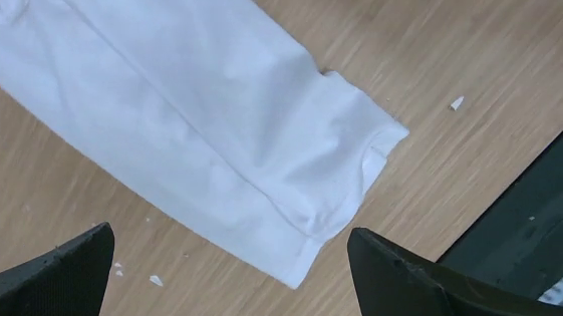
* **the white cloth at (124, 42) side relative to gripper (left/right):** left
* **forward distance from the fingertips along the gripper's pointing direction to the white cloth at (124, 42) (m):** 0.249
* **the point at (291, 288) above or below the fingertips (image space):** below
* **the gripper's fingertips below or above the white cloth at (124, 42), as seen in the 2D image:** below
